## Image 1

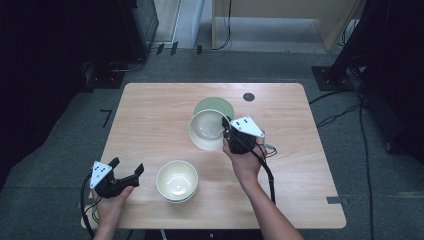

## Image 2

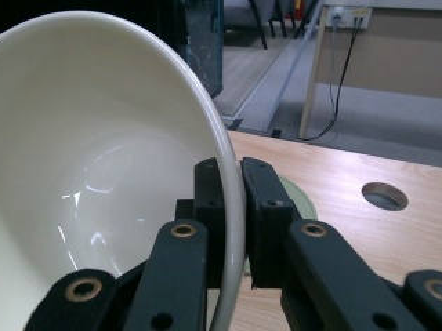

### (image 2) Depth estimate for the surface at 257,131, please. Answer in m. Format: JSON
{"answer_m": 1.72}

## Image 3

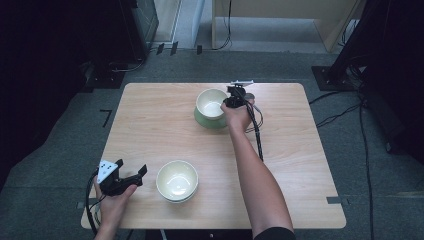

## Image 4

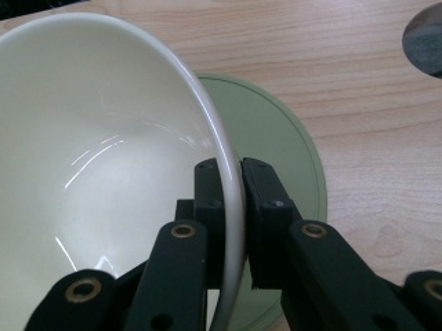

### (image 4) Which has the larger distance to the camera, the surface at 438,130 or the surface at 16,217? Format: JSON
{"answer": "surface at 438,130"}

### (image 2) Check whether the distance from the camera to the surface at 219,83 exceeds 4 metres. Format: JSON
{"answer": false}

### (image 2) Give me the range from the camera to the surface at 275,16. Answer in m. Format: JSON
{"answer_m": 3.38}

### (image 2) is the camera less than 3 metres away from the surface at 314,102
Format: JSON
{"answer": true}

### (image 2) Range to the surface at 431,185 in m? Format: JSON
{"answer_m": 0.38}

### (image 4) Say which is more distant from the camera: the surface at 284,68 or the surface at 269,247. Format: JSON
{"answer": "surface at 284,68"}

